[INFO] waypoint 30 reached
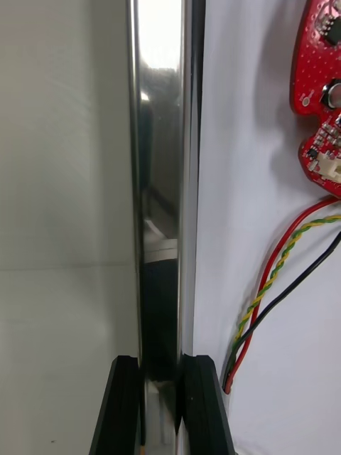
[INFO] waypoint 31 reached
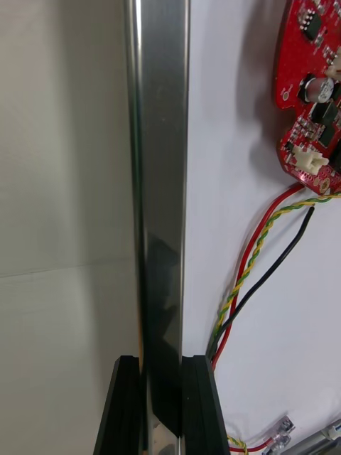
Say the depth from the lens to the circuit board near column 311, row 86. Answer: about 0.107 meters
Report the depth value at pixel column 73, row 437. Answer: about 0.152 meters
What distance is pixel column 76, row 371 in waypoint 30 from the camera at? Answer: about 0.129 meters
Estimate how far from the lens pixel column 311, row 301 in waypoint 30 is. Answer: about 0.133 meters
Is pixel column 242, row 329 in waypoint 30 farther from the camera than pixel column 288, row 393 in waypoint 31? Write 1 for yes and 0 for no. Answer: 0
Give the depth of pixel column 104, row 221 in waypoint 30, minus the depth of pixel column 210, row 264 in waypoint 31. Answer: -0.026 meters
